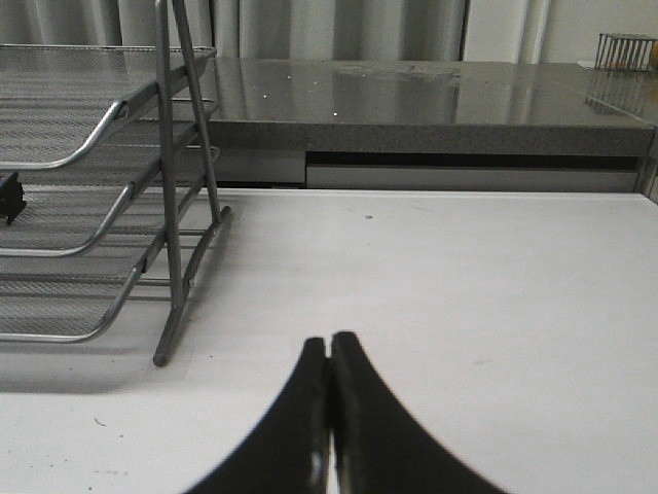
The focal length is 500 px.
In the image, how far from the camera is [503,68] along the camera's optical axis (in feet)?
3.54

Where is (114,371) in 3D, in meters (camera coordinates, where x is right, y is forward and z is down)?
(-0.156, 0.377, 0.100)

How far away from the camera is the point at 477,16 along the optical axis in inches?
44.11

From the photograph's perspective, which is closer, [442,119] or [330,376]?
[330,376]

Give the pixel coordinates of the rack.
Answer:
(94, 124)

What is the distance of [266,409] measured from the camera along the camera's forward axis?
0.35 metres

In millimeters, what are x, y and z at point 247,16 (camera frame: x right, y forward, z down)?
(-176, 1141, -488)

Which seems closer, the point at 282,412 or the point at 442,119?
the point at 282,412

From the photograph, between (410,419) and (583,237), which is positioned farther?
(583,237)

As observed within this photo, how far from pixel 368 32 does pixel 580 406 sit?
1029mm

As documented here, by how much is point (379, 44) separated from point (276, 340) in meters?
0.95

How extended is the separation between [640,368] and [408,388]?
180 millimetres

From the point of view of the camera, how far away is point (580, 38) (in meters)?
1.16

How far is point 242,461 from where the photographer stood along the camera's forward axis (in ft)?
0.22

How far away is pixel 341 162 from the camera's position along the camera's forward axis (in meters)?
0.69

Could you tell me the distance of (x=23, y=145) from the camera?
33.3 cm

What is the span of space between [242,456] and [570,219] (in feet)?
2.10

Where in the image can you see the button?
[11, 197]

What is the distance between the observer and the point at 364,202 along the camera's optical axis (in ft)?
2.18
